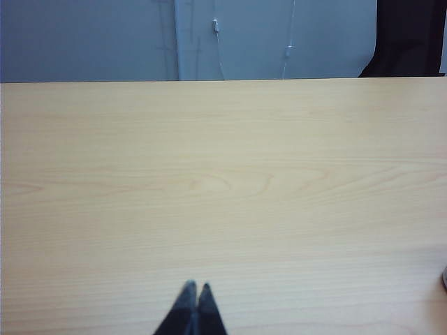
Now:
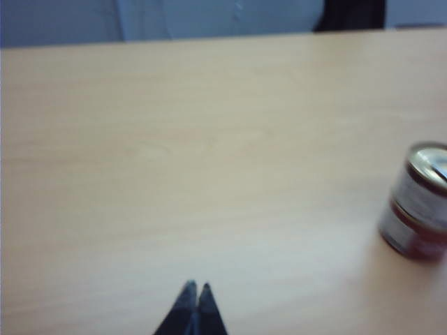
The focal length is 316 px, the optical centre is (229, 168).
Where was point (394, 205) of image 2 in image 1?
out of view
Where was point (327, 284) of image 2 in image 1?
[388, 332]
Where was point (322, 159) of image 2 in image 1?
[379, 204]
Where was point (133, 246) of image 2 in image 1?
[197, 273]
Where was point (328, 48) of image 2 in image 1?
[383, 93]
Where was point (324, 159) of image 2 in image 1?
[382, 204]
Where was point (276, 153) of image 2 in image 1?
[332, 194]
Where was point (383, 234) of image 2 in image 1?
[445, 285]
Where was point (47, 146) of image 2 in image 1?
[122, 173]
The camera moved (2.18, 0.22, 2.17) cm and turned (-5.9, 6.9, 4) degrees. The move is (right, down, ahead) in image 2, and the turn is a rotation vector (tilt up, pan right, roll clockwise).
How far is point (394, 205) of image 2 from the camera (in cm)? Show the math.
Same point in image 1: out of view, so can't triangulate
Depth: about 24.3 cm
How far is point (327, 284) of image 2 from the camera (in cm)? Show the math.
Same point in image 1: (388, 332)
Lens distortion: small
Corrected for the turn = (388, 332) rotated by (5.9, -6.9, -4) degrees = (346, 277)
Parallax in x = 346 - 327 = 19 px
Pixels from centre = 346 - 229 = 117 px
Depth = (focal length * move right - pixels from centre * move ahead) / parallax = (316 * 2.18 - 117 * 2.17) / 19 = (688.88 - 253.89) / 19 = 434.99 / 19 = 22.9 cm
